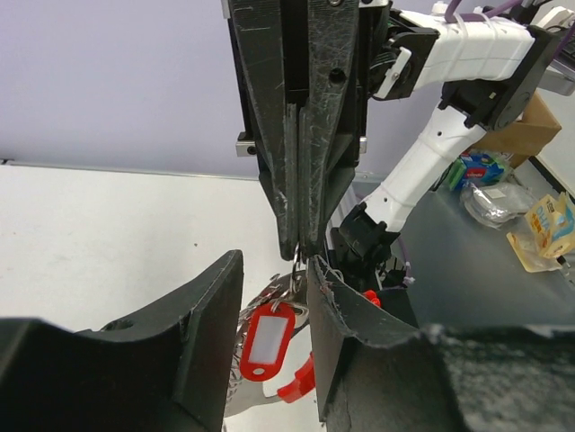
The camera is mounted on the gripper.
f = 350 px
Question: So which is further, the spot at pixel (40, 314) or the red oblong tag at pixel (269, 340)?
Answer: The spot at pixel (40, 314).

Question: what depth is the spot at pixel (490, 77) at
Answer: About 398 millimetres.

Question: Give me the range from the camera to the spot at pixel (160, 261).
Answer: About 623 millimetres.

Question: Order the spot at pixel (437, 149) and the spot at pixel (439, 210) by distance to the camera: which is closest?
Answer: The spot at pixel (437, 149).

Question: How much distance separates the camera from the spot at pixel (331, 242)?
Answer: About 712 millimetres.

Question: Depth estimate for the spot at pixel (527, 229), please.
Answer: About 789 millimetres.

